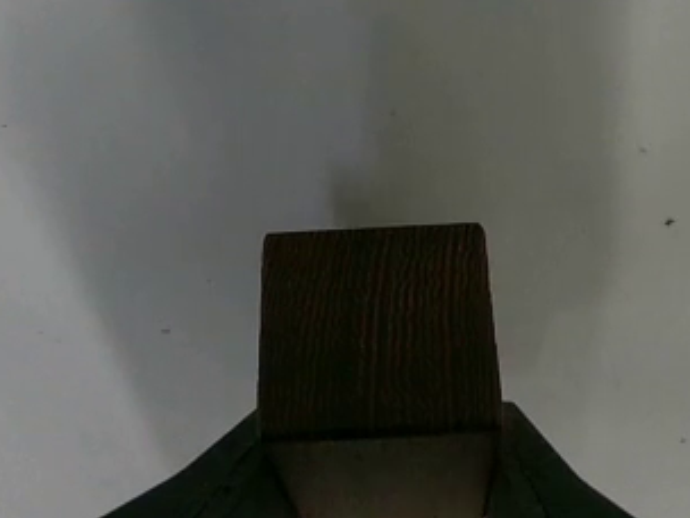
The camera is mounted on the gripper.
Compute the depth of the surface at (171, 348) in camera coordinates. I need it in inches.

Approximately 6.2 in.

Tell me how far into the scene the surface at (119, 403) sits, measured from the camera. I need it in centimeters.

About 16.7 cm from the camera.

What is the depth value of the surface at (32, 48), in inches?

4.7 in from the camera.

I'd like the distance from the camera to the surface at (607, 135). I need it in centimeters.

Maybe 13.1 cm.

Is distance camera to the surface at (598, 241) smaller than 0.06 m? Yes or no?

no

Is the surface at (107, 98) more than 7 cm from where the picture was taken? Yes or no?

yes

